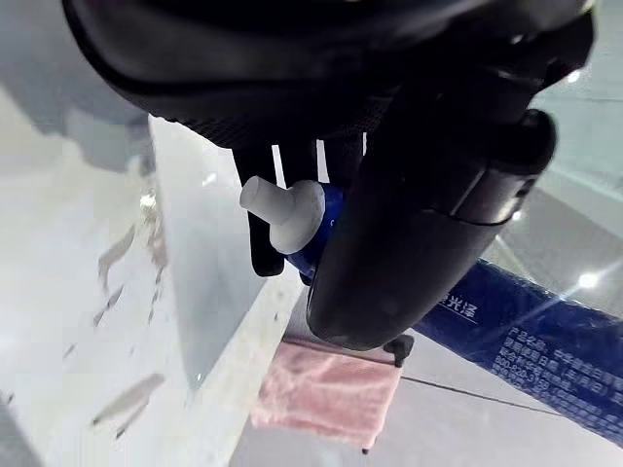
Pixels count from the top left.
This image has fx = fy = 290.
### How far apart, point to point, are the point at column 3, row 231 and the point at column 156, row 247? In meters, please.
about 0.067m

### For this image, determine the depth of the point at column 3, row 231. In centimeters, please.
about 8.4cm

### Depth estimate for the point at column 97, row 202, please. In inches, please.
about 4.4in

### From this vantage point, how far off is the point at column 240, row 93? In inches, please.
about 2.0in

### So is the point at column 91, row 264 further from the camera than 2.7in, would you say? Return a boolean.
true

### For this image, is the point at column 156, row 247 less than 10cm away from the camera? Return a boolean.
false

